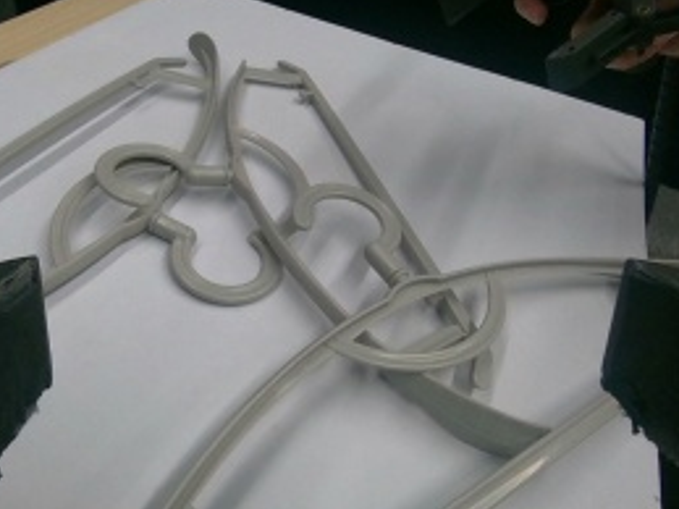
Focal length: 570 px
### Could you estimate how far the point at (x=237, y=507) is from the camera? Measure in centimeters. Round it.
about 23 cm

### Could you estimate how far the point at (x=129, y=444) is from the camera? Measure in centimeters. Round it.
about 24 cm

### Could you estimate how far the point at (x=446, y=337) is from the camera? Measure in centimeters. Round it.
about 31 cm

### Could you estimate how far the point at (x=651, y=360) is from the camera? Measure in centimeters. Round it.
about 8 cm

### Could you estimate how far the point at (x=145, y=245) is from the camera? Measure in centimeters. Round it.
about 32 cm

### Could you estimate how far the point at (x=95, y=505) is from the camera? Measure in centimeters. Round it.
about 22 cm

